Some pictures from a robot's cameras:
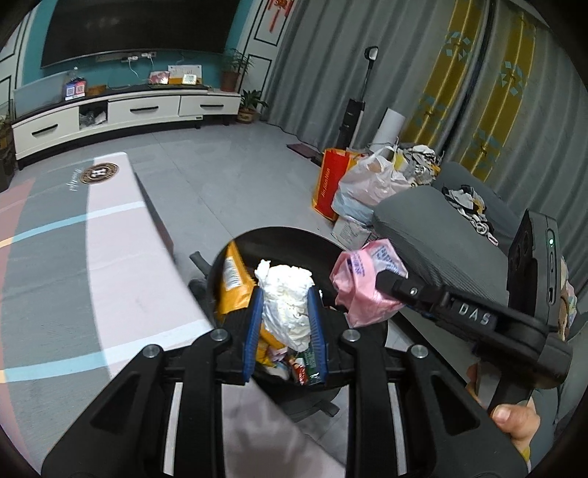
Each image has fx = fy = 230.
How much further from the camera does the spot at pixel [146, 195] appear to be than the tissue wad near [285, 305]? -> Approximately 36.3 cm.
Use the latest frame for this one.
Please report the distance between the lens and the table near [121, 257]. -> Approximately 21.1 cm.
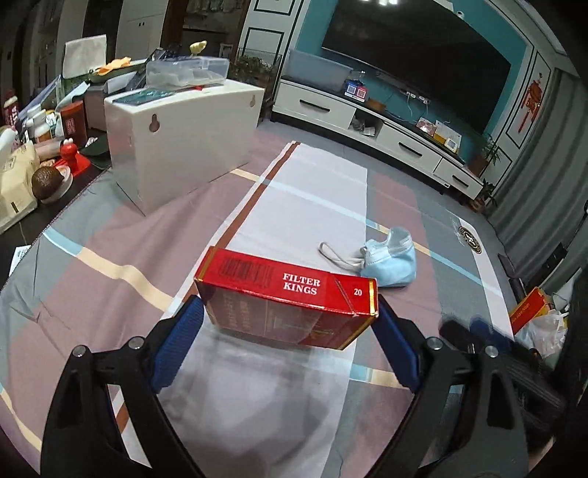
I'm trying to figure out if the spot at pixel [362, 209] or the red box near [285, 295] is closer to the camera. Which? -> The red box near [285, 295].
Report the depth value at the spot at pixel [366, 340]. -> Approximately 18.6 cm.
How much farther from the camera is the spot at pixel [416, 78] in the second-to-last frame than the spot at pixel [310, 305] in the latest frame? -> 113.0 cm.
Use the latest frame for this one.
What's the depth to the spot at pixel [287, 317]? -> Approximately 10.4 cm.
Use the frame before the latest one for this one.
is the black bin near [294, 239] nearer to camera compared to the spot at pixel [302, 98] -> Yep.
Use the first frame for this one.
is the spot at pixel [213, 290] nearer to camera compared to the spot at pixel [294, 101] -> Yep.
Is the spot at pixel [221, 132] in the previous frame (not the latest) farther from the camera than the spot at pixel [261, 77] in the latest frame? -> Yep.
